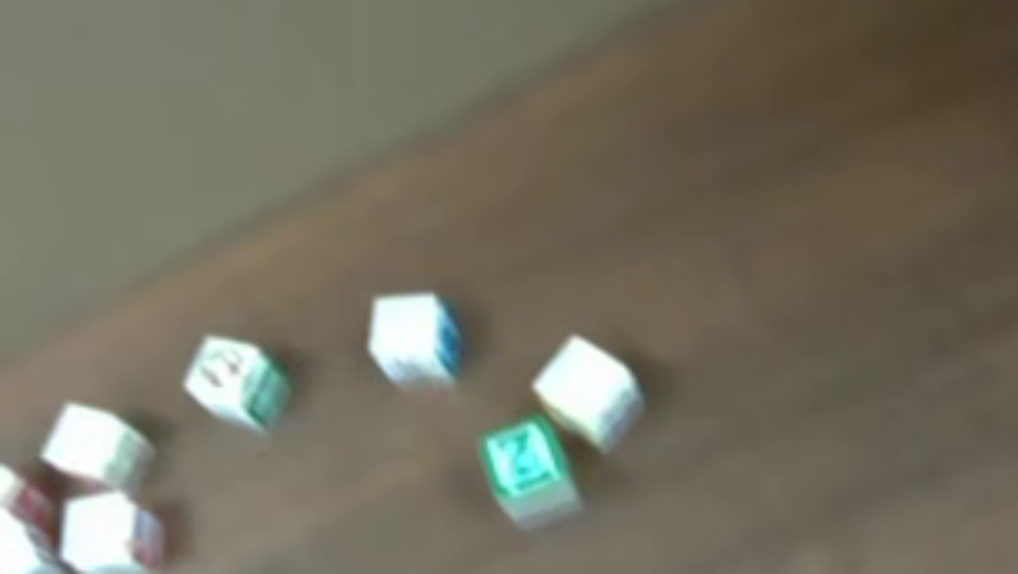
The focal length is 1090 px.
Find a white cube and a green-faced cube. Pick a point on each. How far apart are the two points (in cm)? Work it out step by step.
White cube: pixel (582, 388), depth ≈ 46.3 cm
Green-faced cube: pixel (522, 455), depth ≈ 45.4 cm
Offset in the image plane ≈ 3.8 cm
Depth offset = 46.3 - 45.4 = 0.9 cm
Straight-line distance = √(offset in the image plane² + depth offset²) = √(3.8² + 0.9²) = 3.9 cm
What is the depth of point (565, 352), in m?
0.473
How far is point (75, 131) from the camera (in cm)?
51.5
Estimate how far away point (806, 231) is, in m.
0.501
